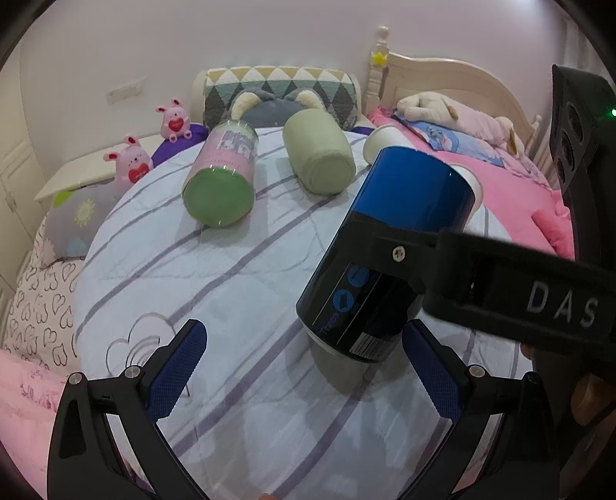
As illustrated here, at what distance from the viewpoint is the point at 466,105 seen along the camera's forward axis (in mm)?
1004

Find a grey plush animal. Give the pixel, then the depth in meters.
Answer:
[270, 110], 0.739 meters

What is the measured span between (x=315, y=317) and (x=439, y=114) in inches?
47.15

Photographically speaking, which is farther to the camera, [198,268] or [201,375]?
[198,268]

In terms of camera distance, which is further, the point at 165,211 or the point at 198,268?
the point at 165,211

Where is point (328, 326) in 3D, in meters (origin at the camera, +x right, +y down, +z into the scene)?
(0.012, 0.035, 0.109)

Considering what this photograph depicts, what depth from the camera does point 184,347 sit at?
0.278ft

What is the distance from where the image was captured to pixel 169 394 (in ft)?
0.218

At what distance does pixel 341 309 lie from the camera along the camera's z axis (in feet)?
0.351

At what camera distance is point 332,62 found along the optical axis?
854mm

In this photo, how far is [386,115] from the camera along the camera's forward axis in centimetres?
103.3

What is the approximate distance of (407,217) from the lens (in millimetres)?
97

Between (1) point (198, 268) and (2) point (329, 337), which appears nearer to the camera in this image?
(2) point (329, 337)

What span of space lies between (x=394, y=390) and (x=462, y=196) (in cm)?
12.1

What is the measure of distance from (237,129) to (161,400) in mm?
252

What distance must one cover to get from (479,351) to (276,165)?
30.4 cm

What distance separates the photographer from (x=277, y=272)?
0.595 ft

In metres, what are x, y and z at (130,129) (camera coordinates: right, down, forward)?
(-0.942, -0.676, 0.908)
